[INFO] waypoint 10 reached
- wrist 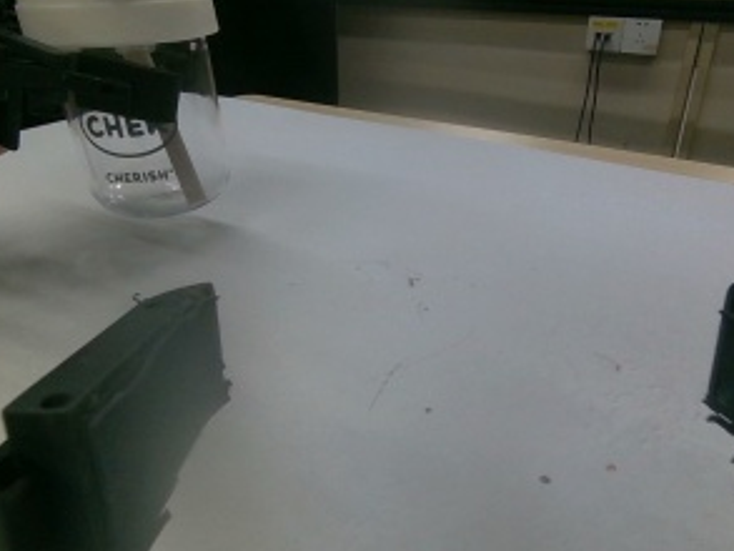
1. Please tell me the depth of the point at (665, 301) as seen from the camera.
I'd say 24 cm.
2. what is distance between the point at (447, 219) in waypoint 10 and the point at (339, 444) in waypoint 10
About 18 cm, straight-line.
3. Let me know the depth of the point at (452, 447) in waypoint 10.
I'd estimate 18 cm.
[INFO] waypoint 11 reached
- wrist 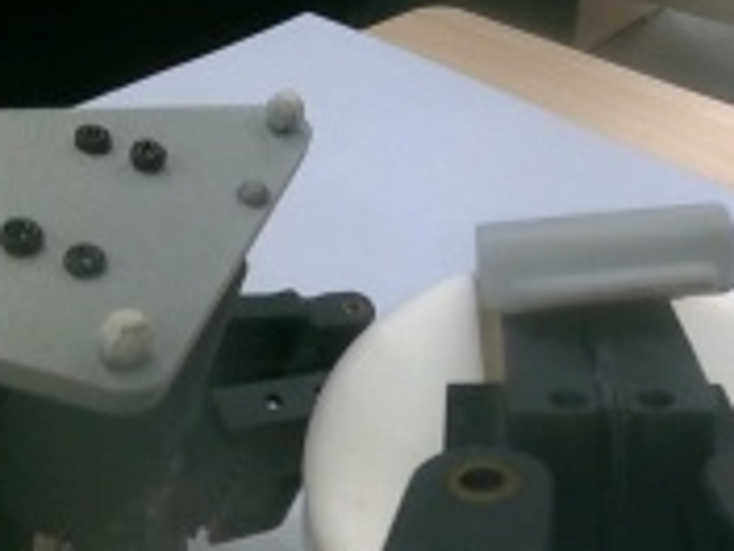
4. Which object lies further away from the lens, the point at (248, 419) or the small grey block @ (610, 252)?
The point at (248, 419), I'd say.
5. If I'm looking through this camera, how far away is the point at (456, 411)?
Depth: 9 cm.
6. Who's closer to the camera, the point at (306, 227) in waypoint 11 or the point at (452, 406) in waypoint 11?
That's the point at (452, 406) in waypoint 11.
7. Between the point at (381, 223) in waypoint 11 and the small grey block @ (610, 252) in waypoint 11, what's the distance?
Straight line: 28 cm.
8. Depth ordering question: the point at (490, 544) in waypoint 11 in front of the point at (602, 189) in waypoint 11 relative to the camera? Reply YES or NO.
YES
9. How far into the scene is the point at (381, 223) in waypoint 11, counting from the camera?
Approximately 38 cm.
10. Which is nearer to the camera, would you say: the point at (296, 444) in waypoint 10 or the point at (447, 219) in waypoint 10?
The point at (296, 444) in waypoint 10 is closer.
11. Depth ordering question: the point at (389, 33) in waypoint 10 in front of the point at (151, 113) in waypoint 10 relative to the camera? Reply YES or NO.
NO
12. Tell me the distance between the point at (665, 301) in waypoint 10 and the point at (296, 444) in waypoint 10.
About 18 cm, straight-line.
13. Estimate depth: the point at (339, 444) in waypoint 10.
Depth: 18 cm.
